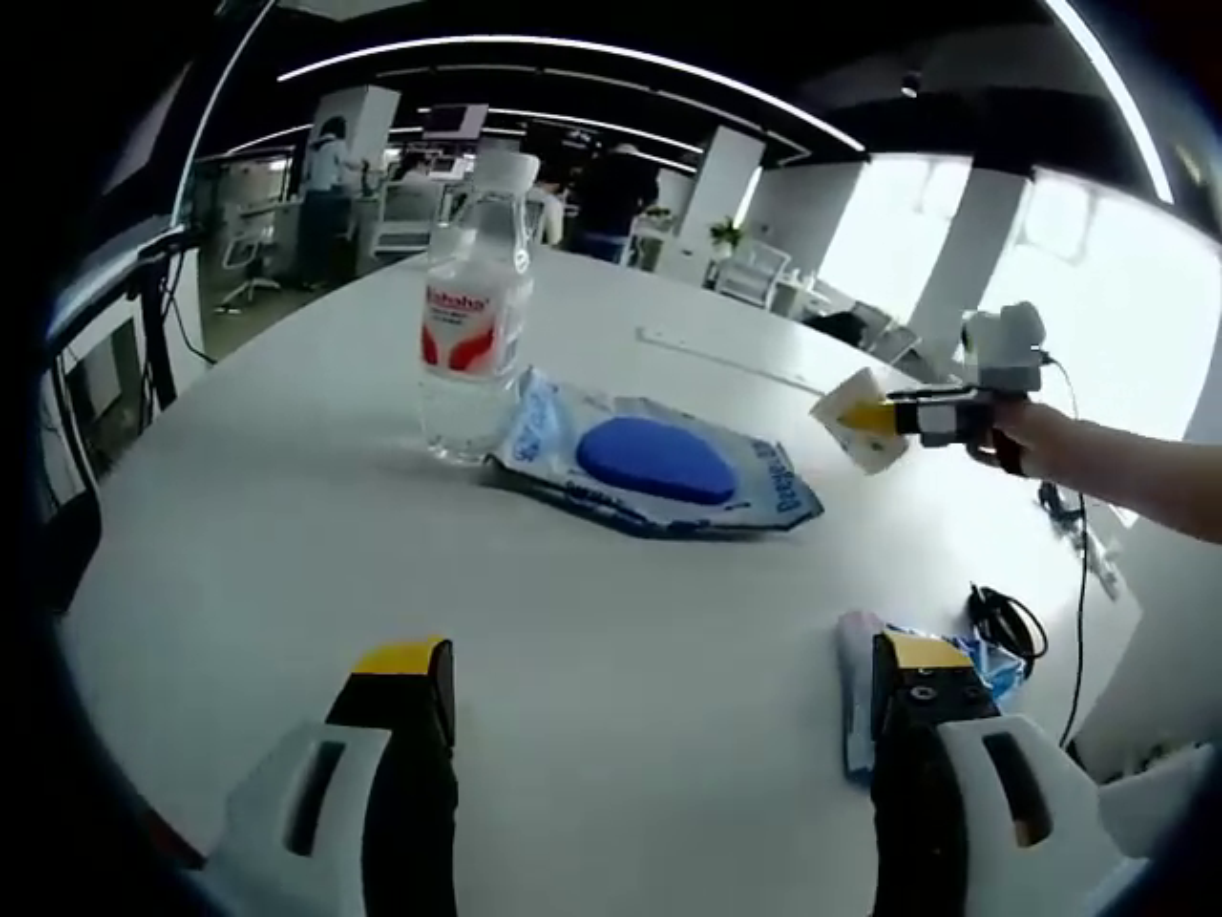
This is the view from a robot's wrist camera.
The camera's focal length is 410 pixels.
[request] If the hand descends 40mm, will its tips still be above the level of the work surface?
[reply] Yep
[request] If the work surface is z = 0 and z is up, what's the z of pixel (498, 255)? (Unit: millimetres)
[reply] Roughly 126mm
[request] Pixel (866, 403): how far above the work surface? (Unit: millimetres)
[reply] Roughly 85mm
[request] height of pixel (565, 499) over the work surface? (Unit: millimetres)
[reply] Roughly 0mm
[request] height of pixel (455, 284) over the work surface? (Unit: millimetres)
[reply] Roughly 110mm
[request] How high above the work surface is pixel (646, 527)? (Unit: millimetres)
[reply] Roughly 0mm
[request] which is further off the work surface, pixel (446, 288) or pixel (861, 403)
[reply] Pixel (446, 288)
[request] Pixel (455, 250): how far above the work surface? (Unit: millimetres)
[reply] Roughly 126mm
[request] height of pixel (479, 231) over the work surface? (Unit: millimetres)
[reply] Roughly 136mm
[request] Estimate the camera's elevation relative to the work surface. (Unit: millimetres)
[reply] Roughly 161mm
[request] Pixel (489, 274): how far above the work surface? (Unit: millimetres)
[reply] Roughly 117mm
